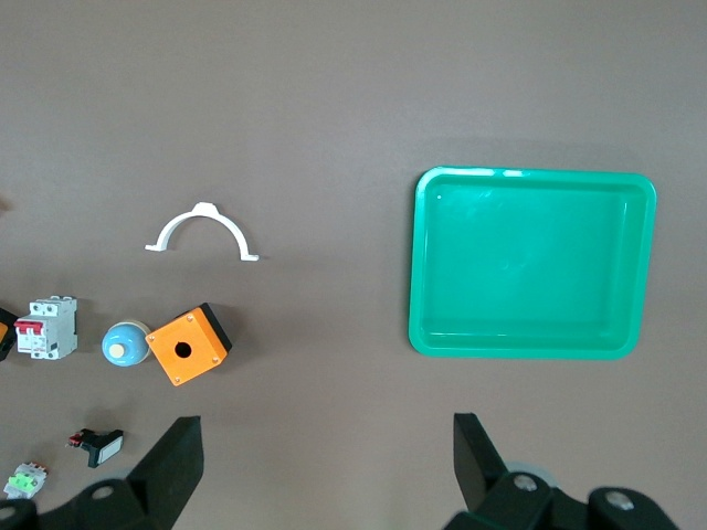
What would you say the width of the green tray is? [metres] 0.333 metres
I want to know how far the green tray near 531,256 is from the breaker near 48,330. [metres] 0.661 metres
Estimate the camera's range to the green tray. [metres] 0.613 metres
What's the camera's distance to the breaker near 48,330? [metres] 0.546 metres
